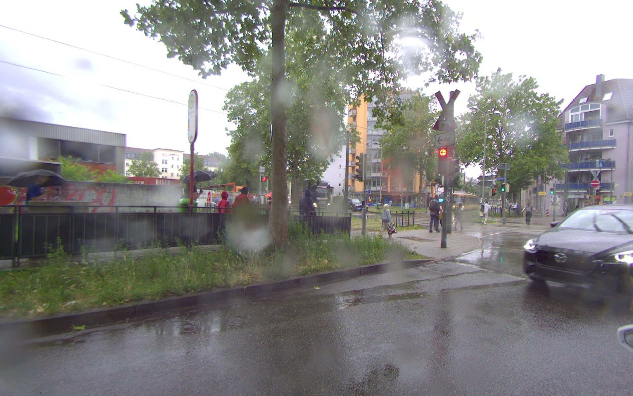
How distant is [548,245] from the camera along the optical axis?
589 cm

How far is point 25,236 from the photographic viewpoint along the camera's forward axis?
5.44 meters

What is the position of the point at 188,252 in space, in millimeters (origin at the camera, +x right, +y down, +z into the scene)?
(-2348, 893, 5825)

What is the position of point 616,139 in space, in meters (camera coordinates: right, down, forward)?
(38.56, -7.61, 42.04)

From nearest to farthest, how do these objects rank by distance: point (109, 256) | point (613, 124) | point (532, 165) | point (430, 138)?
point (109, 256) → point (430, 138) → point (532, 165) → point (613, 124)

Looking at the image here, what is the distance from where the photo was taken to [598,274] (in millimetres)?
5401

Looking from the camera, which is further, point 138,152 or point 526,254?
point 138,152

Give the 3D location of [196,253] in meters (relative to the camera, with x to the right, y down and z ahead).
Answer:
(-2.56, 1.07, 6.79)

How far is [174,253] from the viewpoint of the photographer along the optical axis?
20.5 ft

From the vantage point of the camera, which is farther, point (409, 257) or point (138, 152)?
point (138, 152)

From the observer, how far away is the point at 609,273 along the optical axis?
17.3 feet

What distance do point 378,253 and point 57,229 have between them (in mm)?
6575

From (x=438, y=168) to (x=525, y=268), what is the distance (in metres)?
5.06

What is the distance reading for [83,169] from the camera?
15821 mm

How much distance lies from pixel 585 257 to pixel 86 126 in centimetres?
2366

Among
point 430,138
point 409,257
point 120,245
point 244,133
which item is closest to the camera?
point 120,245

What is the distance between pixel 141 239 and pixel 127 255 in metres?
0.79

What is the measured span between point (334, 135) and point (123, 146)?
1889 centimetres

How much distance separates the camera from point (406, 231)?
14798 millimetres

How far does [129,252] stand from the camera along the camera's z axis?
6361 millimetres

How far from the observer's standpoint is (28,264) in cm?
542

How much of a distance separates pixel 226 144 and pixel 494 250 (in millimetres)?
30180
